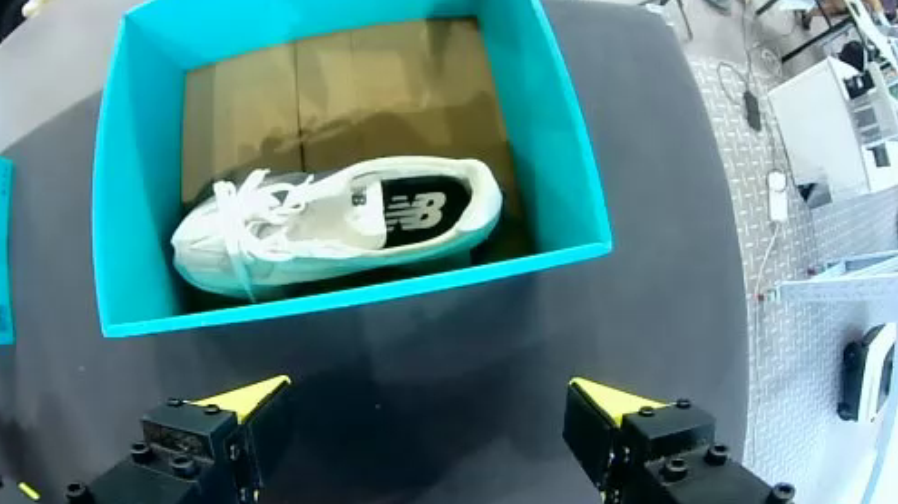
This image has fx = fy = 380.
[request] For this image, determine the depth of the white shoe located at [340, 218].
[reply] Approx. 10.3 inches.
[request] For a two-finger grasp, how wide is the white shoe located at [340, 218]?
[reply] Approx. 3.0 inches.
